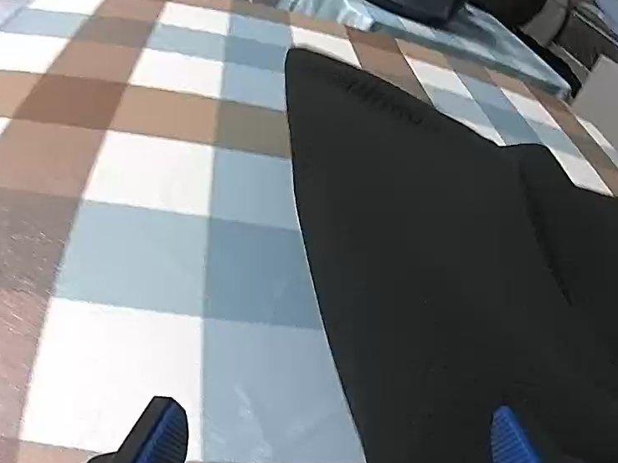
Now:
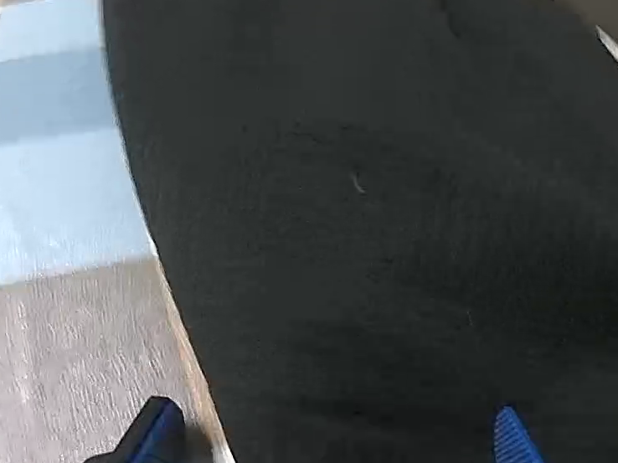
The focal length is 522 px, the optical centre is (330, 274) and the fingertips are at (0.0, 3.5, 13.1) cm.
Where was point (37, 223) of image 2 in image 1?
[272, 413]
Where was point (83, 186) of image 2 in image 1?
[305, 385]
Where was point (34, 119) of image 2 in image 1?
[259, 299]
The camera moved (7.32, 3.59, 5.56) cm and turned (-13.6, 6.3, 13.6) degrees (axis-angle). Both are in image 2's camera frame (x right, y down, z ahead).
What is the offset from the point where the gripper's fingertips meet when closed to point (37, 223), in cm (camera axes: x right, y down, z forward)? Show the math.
In image 1: (272, 413)
Lens distortion: too large to triangulate
Depth ≈ 18.3 cm
Right of the camera ≈ -11.6 cm
Down from the camera ≈ -2.0 cm
Offset = (right, down, depth) - fingertips = (-11.6, -2.0, 18.3) - (0.0, 3.5, 13.1) = (-11.6, -5.5, 5.2) cm
Between the fingers? no
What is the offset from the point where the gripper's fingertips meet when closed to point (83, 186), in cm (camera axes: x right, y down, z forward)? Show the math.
In image 1: (305, 385)
Lens distortion: too large to triangulate
Depth ≈ 20.0 cm
Right of the camera ≈ -10.4 cm
Down from the camera ≈ -3.7 cm
Offset = (right, down, depth) - fingertips = (-10.4, -3.7, 20.0) - (0.0, 3.5, 13.1) = (-10.4, -7.2, 6.9) cm
Between the fingers? no
